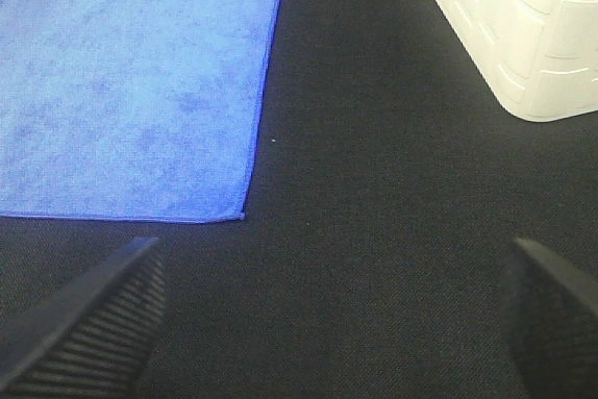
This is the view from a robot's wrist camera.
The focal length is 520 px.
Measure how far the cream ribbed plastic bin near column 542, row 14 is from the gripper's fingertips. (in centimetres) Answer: 26.9
